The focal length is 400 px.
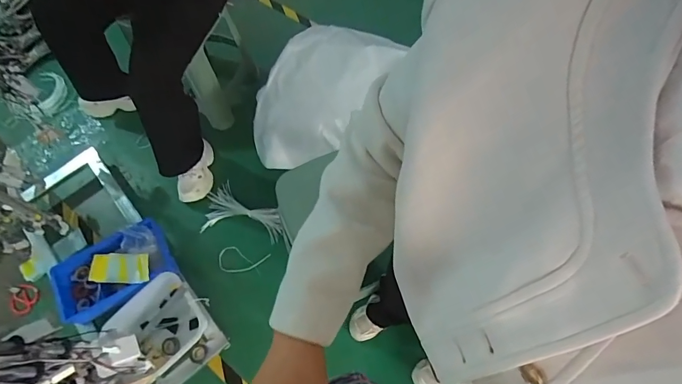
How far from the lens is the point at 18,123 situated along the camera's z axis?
1.852 meters

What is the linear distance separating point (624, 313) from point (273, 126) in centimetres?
129.7

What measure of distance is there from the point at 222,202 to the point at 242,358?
0.566 meters

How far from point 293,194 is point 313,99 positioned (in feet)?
1.491

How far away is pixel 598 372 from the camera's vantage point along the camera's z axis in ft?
0.716

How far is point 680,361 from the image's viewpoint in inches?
7.55

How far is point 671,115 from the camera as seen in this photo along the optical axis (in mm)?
171

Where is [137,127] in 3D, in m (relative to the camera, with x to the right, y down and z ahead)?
(-0.894, -0.281, 1.774)

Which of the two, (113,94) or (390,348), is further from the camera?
(113,94)

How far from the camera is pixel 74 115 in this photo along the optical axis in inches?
71.13

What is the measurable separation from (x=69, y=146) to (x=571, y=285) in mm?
1953

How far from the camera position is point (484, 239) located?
0.247 metres

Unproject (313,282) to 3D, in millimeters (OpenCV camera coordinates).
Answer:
(-24, 78, 351)

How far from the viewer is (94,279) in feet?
4.365

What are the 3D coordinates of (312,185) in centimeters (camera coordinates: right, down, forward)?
(-7.9, -1.8, 110.9)

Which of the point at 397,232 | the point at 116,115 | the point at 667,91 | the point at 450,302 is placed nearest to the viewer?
the point at 667,91

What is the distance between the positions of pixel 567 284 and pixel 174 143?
148.6 cm

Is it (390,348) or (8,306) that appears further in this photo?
(8,306)

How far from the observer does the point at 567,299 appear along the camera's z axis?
0.212 m

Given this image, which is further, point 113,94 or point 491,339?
point 113,94

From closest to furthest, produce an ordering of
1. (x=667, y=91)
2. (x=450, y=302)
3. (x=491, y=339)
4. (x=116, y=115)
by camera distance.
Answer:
(x=667, y=91), (x=491, y=339), (x=450, y=302), (x=116, y=115)

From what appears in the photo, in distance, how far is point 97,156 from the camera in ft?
5.332

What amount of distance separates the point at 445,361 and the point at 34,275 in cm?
166.3
